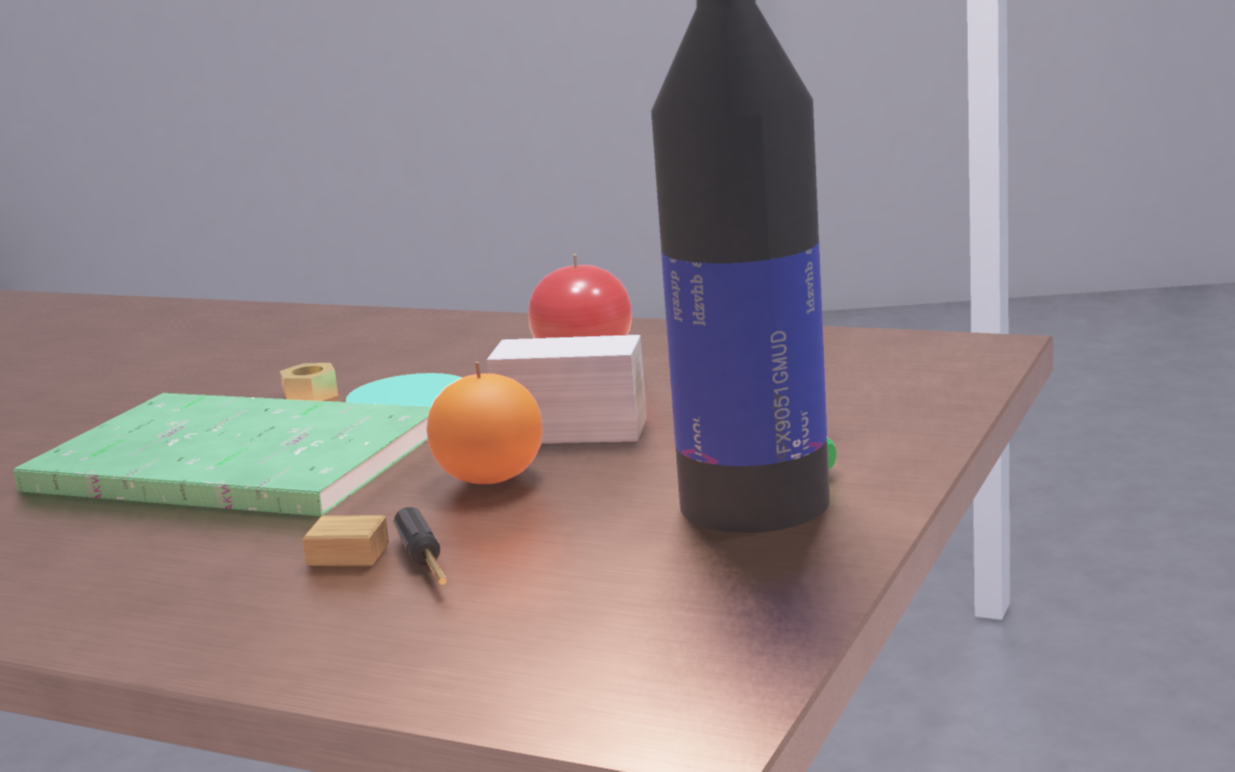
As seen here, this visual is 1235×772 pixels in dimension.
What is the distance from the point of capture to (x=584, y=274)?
1.20 meters

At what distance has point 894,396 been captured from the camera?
1092mm

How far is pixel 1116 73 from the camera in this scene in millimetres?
3872

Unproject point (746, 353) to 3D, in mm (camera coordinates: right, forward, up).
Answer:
(70, 852, 17)

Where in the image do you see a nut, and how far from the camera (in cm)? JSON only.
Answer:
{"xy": [310, 382], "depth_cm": 117.6}

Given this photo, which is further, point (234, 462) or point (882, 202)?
point (882, 202)

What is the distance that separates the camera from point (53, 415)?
1207mm

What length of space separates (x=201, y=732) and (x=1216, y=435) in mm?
2614

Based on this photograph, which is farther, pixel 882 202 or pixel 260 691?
pixel 882 202

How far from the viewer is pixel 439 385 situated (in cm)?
118.7

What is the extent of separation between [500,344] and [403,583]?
0.26 meters

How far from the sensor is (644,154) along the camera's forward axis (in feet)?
13.01

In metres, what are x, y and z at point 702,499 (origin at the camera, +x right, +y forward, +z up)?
(0.048, 0.892, -0.064)

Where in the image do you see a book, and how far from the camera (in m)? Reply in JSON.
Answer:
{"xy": [232, 453], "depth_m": 1.039}

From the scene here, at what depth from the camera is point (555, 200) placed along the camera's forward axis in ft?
13.15

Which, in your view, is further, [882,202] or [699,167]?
[882,202]

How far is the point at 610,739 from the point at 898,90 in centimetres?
340.9

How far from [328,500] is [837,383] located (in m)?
0.38

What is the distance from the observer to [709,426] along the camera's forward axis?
0.87m
